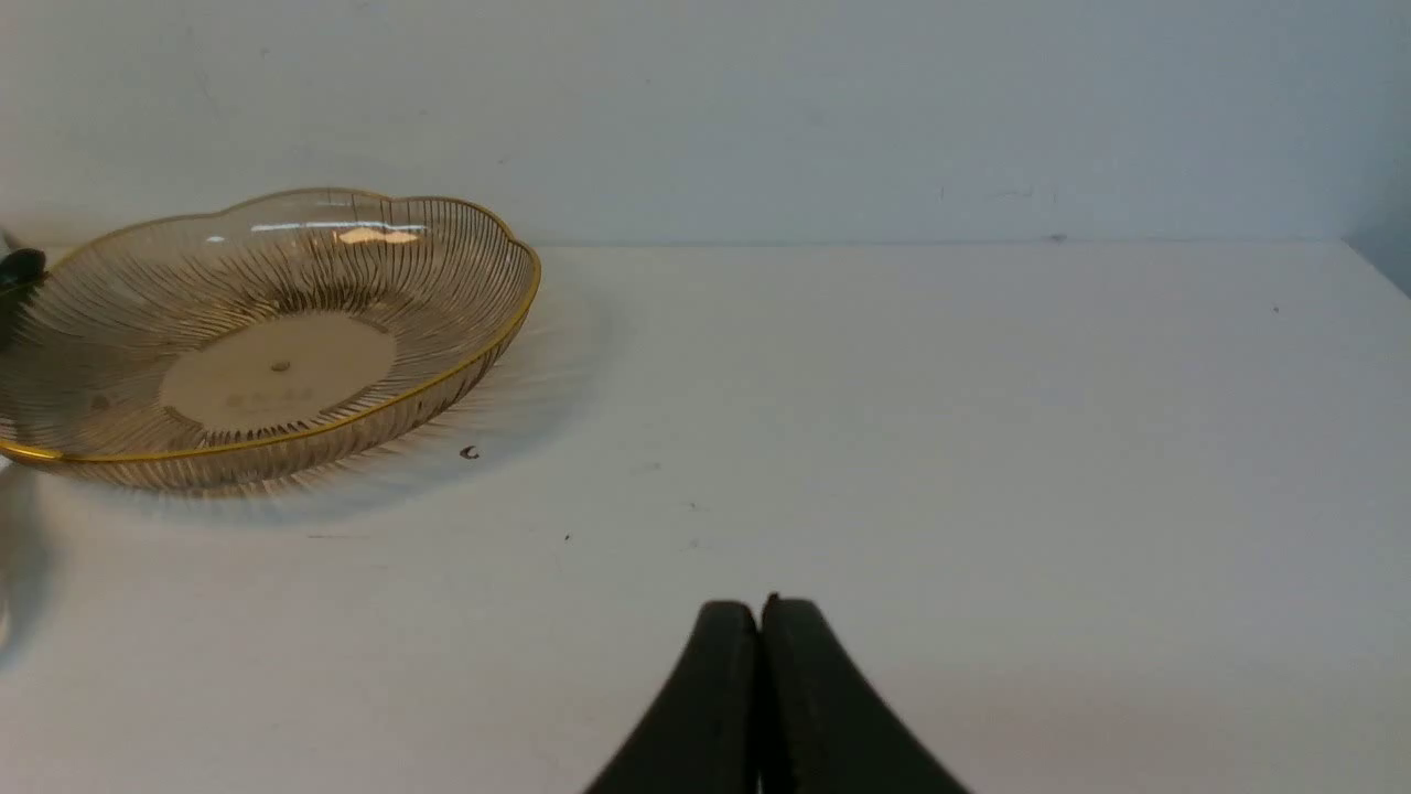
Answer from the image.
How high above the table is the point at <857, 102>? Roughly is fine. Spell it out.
Eight centimetres
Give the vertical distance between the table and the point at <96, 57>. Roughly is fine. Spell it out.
Eleven centimetres
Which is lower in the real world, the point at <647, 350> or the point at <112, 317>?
The point at <647, 350>
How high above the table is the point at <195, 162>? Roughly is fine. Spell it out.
Five centimetres
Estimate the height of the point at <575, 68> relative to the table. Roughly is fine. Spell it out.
Ten centimetres
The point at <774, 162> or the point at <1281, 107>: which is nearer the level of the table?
The point at <774, 162>
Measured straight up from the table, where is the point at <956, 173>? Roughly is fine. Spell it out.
Four centimetres
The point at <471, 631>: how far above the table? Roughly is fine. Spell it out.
Zero centimetres
